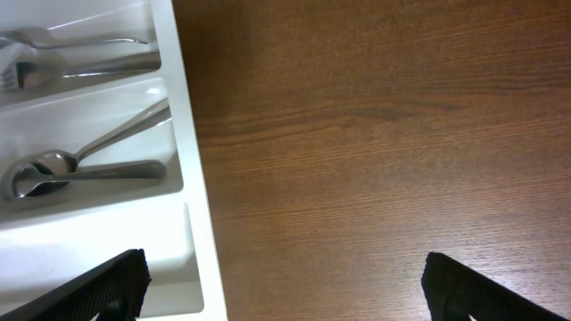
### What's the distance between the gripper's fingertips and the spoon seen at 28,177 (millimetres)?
339

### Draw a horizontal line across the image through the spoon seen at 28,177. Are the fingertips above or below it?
below

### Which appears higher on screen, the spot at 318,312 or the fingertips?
the fingertips

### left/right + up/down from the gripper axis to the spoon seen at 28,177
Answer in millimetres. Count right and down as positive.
(-269, 72)

